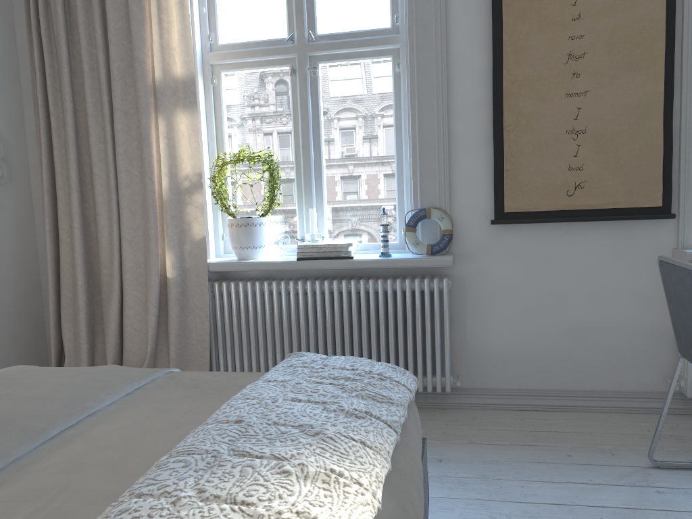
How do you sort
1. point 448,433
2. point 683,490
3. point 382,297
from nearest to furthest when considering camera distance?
1. point 683,490
2. point 448,433
3. point 382,297

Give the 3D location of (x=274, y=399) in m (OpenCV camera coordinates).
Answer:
(-0.15, 0.27, 1.28)

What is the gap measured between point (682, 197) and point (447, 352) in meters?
1.24

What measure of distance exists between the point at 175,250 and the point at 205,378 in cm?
131

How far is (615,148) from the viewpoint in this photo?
2.65m

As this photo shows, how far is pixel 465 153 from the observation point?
111 inches

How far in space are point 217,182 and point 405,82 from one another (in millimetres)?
1052

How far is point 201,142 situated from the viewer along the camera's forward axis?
120 inches

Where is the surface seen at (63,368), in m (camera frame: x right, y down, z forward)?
(-0.84, 0.29, 1.78)

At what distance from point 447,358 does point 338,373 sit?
140cm

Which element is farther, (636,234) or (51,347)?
(51,347)

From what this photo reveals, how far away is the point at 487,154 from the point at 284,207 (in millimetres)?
1061

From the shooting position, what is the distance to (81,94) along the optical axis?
2943mm

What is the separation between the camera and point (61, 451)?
1189 mm

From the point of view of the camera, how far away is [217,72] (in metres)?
3.10

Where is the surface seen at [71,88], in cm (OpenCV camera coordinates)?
(-132, -87, 287)

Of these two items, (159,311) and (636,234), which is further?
(159,311)

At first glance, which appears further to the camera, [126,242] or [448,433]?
[126,242]

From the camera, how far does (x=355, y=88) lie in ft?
9.83

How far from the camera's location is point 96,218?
293cm

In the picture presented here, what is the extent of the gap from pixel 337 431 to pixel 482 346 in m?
1.92

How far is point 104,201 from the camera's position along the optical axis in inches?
115

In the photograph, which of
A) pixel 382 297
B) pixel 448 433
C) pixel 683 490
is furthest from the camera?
pixel 382 297
